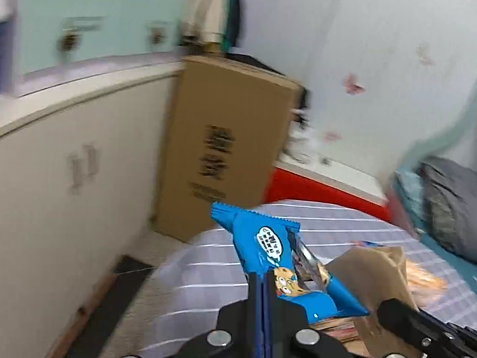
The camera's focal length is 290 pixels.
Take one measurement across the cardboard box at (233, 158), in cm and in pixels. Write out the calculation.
True size: about 44.6 cm
Edge pixels: (166, 138), (272, 170)
Size in pixels = sqrt((272 - 166)^2 + (170 - 138)^2) = 111 px
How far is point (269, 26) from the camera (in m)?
1.388
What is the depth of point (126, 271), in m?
1.100
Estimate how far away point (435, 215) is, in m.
1.202
